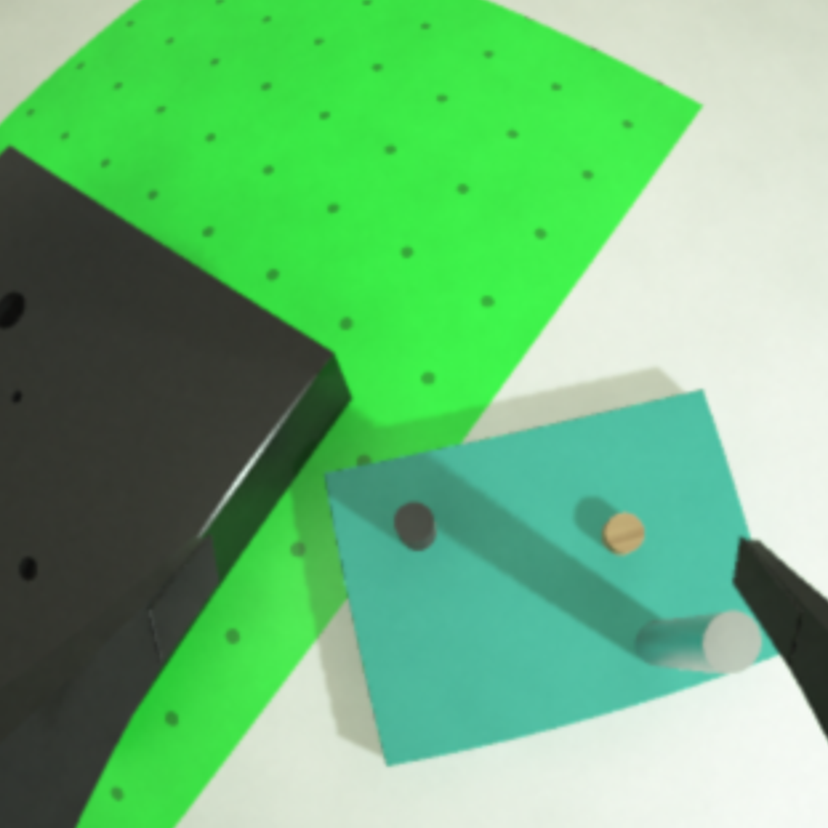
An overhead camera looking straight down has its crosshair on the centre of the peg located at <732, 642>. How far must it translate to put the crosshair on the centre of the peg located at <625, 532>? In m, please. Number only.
0.037
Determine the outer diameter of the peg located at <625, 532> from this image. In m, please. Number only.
0.013
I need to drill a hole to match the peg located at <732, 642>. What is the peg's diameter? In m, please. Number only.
0.015
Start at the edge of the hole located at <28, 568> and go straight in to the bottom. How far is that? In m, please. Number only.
0.008
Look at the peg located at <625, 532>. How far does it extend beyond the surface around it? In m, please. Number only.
0.007
